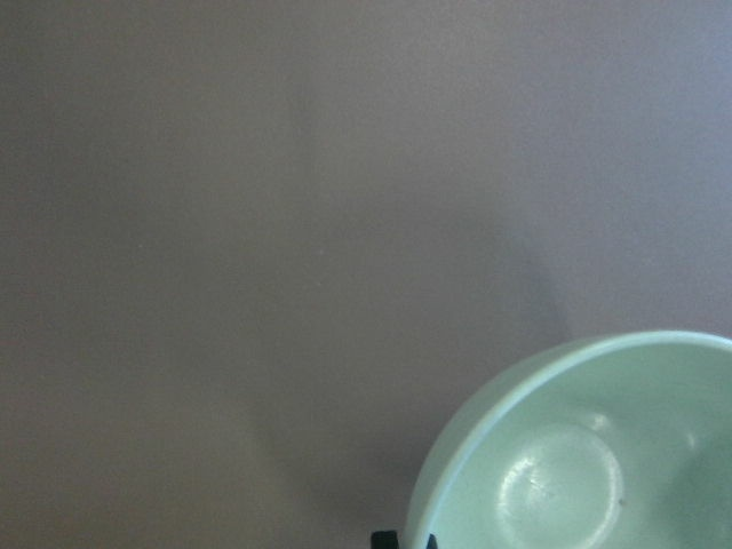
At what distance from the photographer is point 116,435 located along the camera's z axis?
0.195m

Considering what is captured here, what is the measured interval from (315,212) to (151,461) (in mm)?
112

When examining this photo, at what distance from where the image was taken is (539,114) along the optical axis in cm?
22.1

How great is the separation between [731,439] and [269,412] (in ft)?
0.530

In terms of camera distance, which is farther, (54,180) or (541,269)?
(541,269)

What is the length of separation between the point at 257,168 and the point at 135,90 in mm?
51

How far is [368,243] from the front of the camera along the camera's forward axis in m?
0.210

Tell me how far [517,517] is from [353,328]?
0.296ft

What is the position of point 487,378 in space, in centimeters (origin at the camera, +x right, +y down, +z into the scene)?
(5.0, 4.2, 22.1)

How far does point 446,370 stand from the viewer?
21.7cm

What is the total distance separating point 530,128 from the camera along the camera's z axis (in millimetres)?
220

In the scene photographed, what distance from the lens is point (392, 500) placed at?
215mm

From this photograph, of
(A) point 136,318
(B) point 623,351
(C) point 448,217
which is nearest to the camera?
(B) point 623,351

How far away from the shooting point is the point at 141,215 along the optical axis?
195 millimetres

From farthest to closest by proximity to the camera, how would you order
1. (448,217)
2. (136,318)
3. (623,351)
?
(448,217), (136,318), (623,351)

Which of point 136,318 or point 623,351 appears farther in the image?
point 136,318

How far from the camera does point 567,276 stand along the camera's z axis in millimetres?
226

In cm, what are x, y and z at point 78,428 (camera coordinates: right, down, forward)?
(-10.5, 5.5, 19.3)

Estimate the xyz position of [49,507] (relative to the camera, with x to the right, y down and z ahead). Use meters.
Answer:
(-0.115, 0.083, 0.191)

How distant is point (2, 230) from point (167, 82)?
0.256 ft

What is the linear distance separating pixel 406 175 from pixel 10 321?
0.155 m

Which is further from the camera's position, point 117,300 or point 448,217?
point 448,217

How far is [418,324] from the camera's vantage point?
8.45 inches
